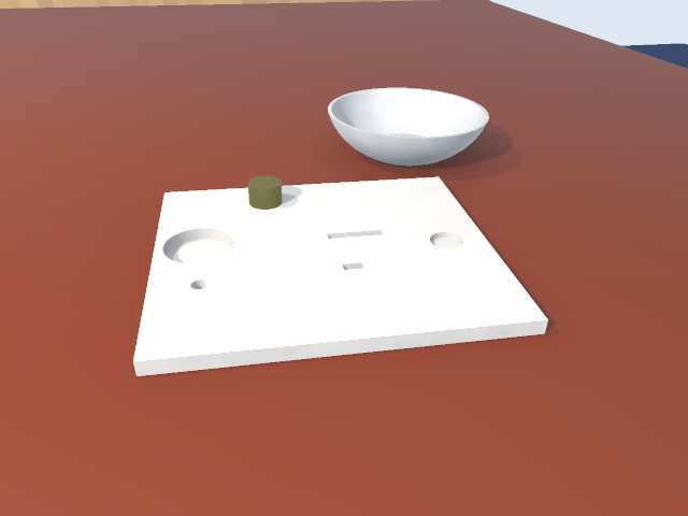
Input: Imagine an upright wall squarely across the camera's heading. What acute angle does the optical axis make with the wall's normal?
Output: 32°
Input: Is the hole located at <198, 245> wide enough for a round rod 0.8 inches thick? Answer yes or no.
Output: yes
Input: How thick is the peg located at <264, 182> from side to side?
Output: 0.9 inches
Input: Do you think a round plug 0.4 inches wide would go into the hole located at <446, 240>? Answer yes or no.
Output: yes
